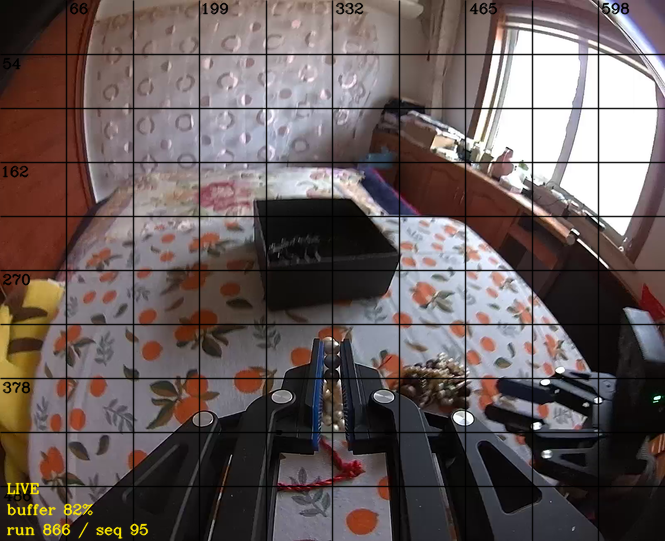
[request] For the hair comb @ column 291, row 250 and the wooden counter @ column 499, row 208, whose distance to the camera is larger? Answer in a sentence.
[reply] Of the hair comb @ column 291, row 250 and the wooden counter @ column 499, row 208, the camera is farther from the wooden counter.
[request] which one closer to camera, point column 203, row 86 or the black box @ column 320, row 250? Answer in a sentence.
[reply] Out of point column 203, row 86 and the black box @ column 320, row 250, closest to the camera is the black box @ column 320, row 250.
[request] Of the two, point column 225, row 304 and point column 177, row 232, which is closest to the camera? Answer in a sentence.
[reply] From the camera's viewpoint, the closer of point column 225, row 304 and point column 177, row 232 is point column 225, row 304.
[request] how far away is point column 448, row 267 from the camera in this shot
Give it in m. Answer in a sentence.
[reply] From the viewpoint of this photo, point column 448, row 267 is 0.343 meters away.
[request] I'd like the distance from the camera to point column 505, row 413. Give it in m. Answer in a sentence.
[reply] Point column 505, row 413 appears at a camera distance of 0.148 meters.
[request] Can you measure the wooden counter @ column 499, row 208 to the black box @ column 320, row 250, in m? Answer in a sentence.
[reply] The actual distance between the wooden counter @ column 499, row 208 and the black box @ column 320, row 250 is close to 1.305 meters.
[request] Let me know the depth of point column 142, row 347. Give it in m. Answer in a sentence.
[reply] Point column 142, row 347 sits 0.178 meters from the camera.
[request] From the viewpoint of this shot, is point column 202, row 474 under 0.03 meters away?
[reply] no
